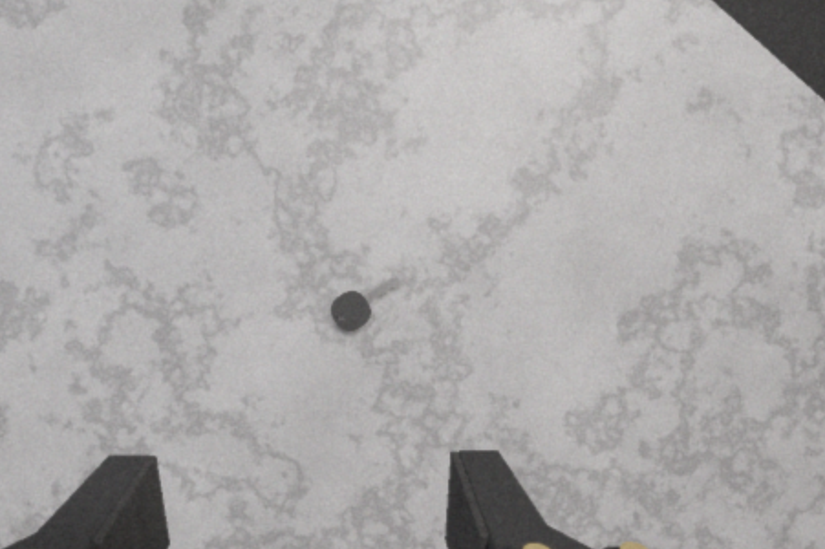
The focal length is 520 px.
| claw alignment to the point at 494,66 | right: 4 inches, then up: 5 inches |
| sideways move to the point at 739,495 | right: 9 inches |
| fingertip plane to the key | 7 inches |
